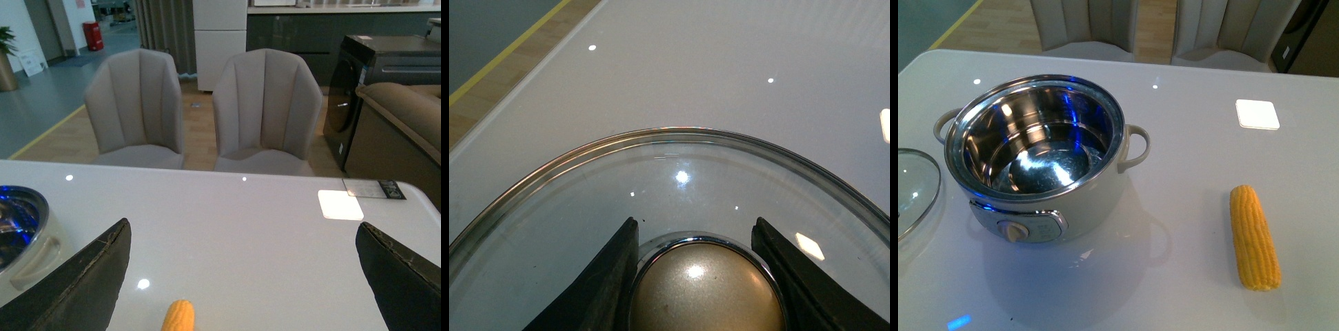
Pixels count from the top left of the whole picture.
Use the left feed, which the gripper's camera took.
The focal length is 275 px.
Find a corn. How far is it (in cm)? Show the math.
Position in the image: (179, 315)
Edges: (166, 315), (194, 315)
Apparent size = 194 - 166 = 28 px
Real size: about 3.9 cm
Depth = focal length * real size / apparent size = 275 * 3.9 / 28 = 38.3 cm
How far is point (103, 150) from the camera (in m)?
1.413
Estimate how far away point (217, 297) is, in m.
0.455
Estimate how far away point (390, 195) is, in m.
0.678
